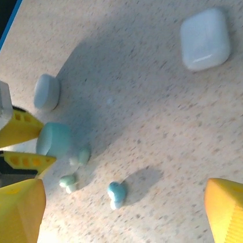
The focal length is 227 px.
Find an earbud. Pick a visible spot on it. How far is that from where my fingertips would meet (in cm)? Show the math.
Where the fingertips would meet: at (124, 190), depth ~ 9.3 cm
Earbud: at (116, 194), depth ~ 23.1 cm
Forward = object depth - fingertip depth = 23.1 - 9.3 = 13.8 cm
Right of the fingertips ~ -0.7 cm
Down from the fingertips ~ 5.5 cm
Distance = sqrt(forward**2 + right**2 + down**2) = sqrt(13.8**2 + (-0.7)**2 + 5.5**2) = 14.9 cm
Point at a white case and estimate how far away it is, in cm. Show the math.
Pixel: (204, 38)
Opposite edges: (181, 43), (228, 35)
Span in pixels = sqrt((228 - 181)**2 + (43 - 35)**2) = 48 px
Real span ~ 4.3 cm
Depth = focal length * real span / span in pixels = 227 * 4.3 / 48 = 20.3 cm
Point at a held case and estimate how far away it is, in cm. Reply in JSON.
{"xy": [54, 139], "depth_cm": 24.8}
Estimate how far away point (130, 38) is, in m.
0.299
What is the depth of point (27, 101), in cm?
42.8
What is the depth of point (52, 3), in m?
0.477
